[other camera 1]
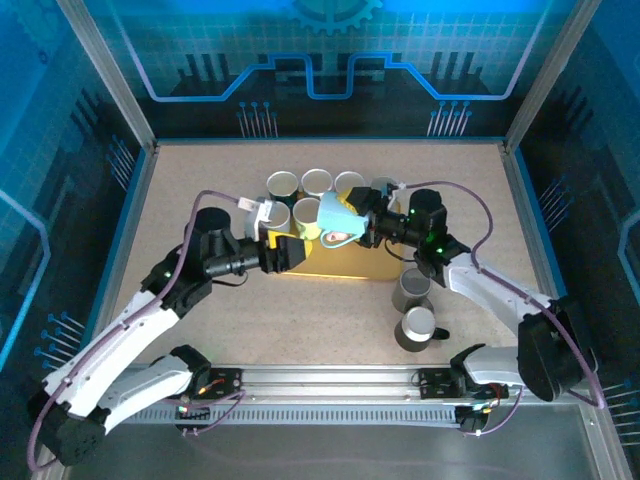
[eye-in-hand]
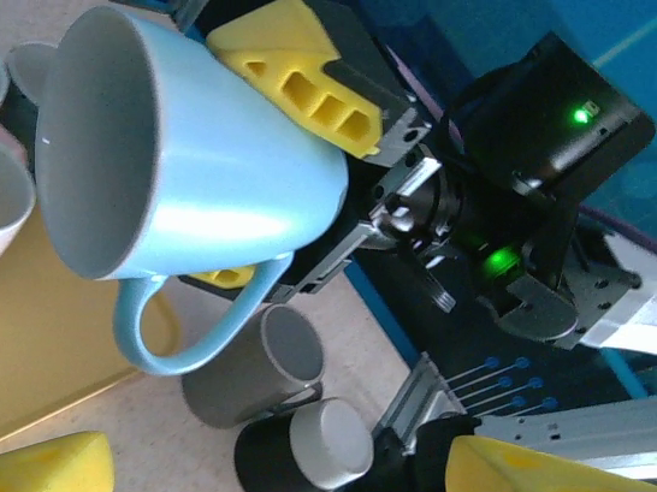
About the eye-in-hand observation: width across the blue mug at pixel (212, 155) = 11.0 centimetres
